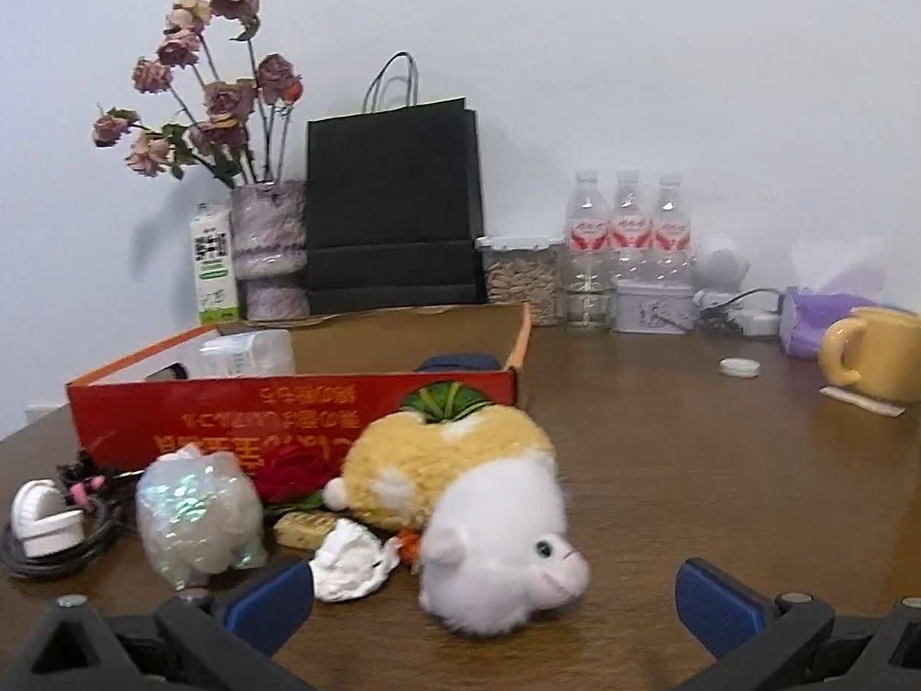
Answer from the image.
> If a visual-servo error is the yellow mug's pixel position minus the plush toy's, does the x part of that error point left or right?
right
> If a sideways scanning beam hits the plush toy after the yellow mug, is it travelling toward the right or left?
left
